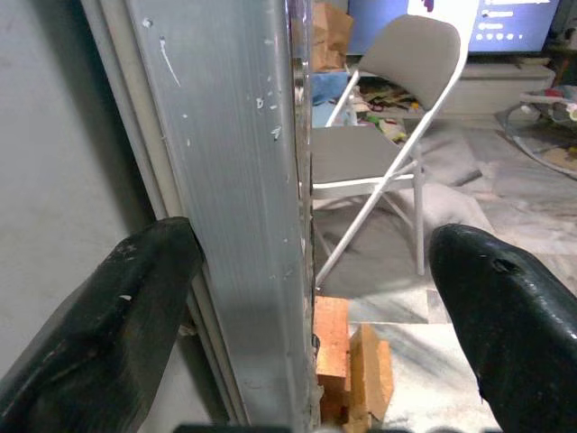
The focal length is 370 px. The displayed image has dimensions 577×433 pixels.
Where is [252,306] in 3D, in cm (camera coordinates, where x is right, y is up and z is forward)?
(-1.2, -2.8, 11.3)

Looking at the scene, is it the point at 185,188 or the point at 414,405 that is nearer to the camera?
the point at 185,188

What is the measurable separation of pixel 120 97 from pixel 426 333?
1.069 meters

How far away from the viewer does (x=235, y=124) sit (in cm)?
8.1

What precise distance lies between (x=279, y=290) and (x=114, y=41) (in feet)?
0.246

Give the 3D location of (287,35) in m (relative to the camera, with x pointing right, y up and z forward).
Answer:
(-0.001, 0.037, 0.075)

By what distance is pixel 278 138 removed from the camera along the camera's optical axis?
8.2 cm

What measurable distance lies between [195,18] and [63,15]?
0.034 meters

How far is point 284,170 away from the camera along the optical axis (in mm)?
87

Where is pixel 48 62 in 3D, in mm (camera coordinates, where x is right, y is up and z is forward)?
(-55, 34, 82)

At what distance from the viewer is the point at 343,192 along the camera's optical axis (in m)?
0.917

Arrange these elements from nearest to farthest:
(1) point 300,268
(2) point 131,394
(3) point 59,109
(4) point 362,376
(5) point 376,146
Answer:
(2) point 131,394, (3) point 59,109, (1) point 300,268, (4) point 362,376, (5) point 376,146

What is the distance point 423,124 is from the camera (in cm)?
86.0

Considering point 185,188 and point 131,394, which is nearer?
point 131,394

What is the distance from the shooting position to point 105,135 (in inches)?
3.67

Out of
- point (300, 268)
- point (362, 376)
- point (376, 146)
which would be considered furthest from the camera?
point (376, 146)

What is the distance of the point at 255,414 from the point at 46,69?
142mm

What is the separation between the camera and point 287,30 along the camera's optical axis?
7.5 centimetres

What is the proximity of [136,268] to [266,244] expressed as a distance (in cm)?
3.7

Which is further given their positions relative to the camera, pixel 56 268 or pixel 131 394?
pixel 56 268

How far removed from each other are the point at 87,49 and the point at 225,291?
0.237 ft

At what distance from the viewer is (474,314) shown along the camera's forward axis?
3.14 inches

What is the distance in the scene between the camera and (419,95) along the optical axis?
2.950ft
